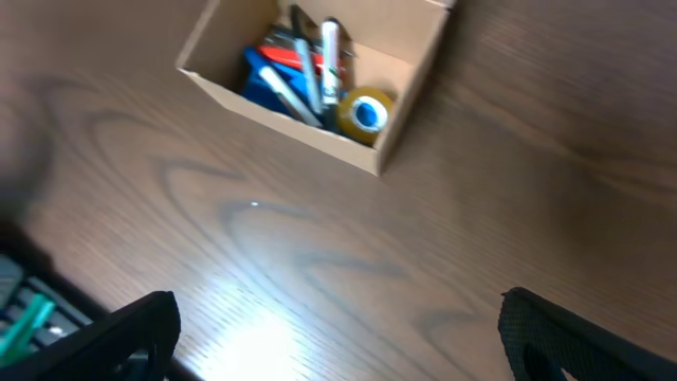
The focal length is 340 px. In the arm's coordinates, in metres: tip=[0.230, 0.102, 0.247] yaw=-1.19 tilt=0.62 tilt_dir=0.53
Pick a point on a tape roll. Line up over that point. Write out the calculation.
Tape roll: at (365, 107)
Where the gripper would land: (362, 270)
Offset right in the image ≈ 0.004 m
Offset up in the image ≈ 0.158 m
Image right, in the arm's axes = (cos(yaw), sin(yaw)) = (cos(-1.19), sin(-1.19)) = (0.372, -0.928)
Image up, in the arm's axes = (-sin(yaw), cos(yaw)) = (0.928, 0.372)
Move = offset right × image right + offset up × image up = 0.004 × (0.372, -0.928) + 0.158 × (0.928, 0.372) = (0.148, 0.055) m
New position = tip + move = (0.230, 0.102) + (0.148, 0.055) = (0.378, 0.157) m
Distance to move = √(0.148² + 0.055²) = 0.158 m
Lined up before moving (within 0.02 m)? 0.158 ≥ 0.02, so no
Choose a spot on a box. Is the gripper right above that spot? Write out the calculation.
Box: at (394, 28)
Where the gripper would land: (362, 270)
Offset right in the image ≈ 0.033 m
Offset up in the image ≈ 0.231 m
Image right, in the arm's axes = (cos(yaw), sin(yaw)) = (cos(-1.19), sin(-1.19)) = (0.372, -0.928)
Image up, in the arm's axes = (-sin(yaw), cos(yaw)) = (0.928, 0.372)
Move = offset right × image right + offset up × image up = 0.033 × (0.372, -0.928) + 0.231 × (0.928, 0.372) = (0.227, 0.055) m
New position = tip + move = (0.230, 0.102) + (0.227, 0.055) = (0.457, 0.157) m
Distance to move = √(0.227² + 0.055²) = 0.234 m
Lined up (within 0.02 m)? 0.234 ≥ 0.02, so no
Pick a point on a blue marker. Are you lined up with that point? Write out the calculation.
Blue marker: at (259, 64)
Where the gripper would land: (362, 270)
Offset right in the image ≈ -0.105 m
Offset up in the image ≈ 0.209 m
Image right, in the arm's axes = (cos(yaw), sin(yaw)) = (cos(-1.19), sin(-1.19)) = (0.372, -0.928)
Image up, in the arm's axes = (-sin(yaw), cos(yaw)) = (0.928, 0.372)
Move = offset right × image right + offset up × image up = -0.105 × (0.372, -0.928) + 0.209 × (0.928, 0.372) = (0.155, 0.175) m
New position = tip + move = (0.230, 0.102) + (0.155, 0.175) = (0.385, 0.277) m
Distance to move = √(0.155² + 0.175²) = 0.234 m
Lined up (within 0.02 m)? 0.234 ≥ 0.02, so no
